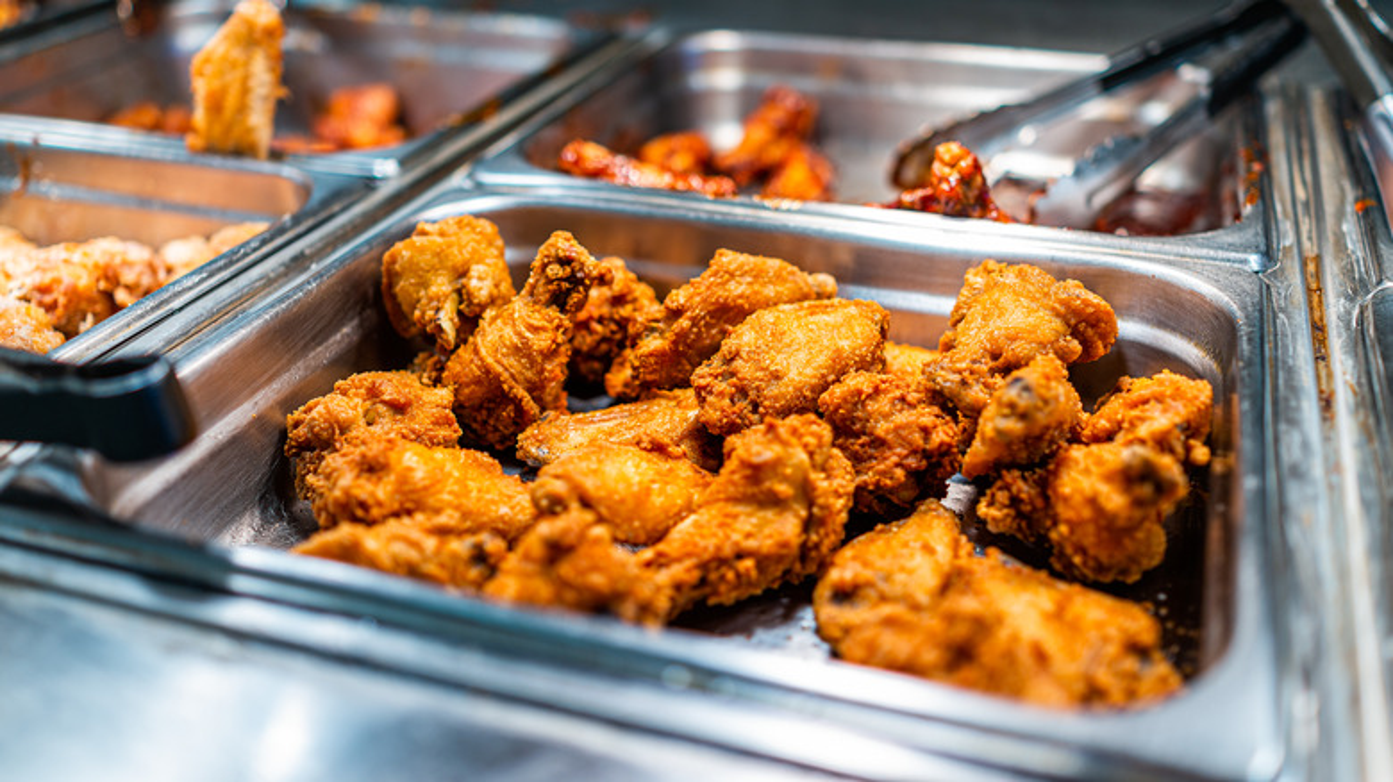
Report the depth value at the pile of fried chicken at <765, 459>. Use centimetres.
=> 33.9 centimetres
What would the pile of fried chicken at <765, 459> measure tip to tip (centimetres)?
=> 27.2 centimetres
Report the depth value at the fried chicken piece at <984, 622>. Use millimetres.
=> 297 millimetres
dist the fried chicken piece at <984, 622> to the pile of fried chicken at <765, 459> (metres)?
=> 0.079 metres
